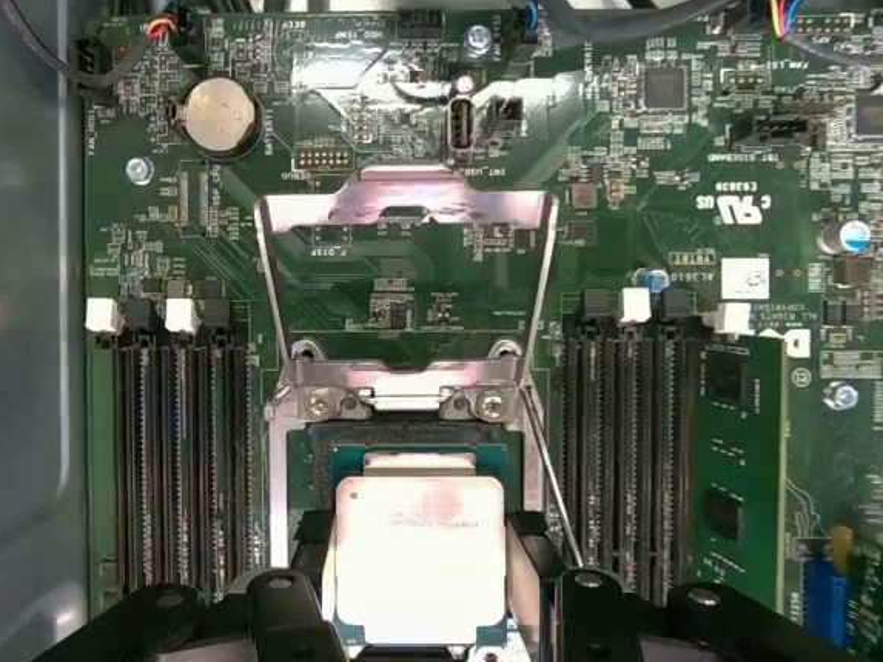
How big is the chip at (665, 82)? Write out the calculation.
Real size ≈ 1.2 cm
Edge pixels: (665, 66), (665, 108)
Size in the image = 108 - 66 = 42 px
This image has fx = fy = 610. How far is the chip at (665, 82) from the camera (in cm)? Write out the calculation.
Distance = focal length * real size / size in the image = 610 * 1.2 / 42 = 17.4 cm
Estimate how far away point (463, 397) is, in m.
0.165
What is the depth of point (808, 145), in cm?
16.7
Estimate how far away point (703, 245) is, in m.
0.168
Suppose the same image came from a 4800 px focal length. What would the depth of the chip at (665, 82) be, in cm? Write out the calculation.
Distance = focal length * real size / size in the image = 4800 * 1.2 / 42 = 137.1 cm
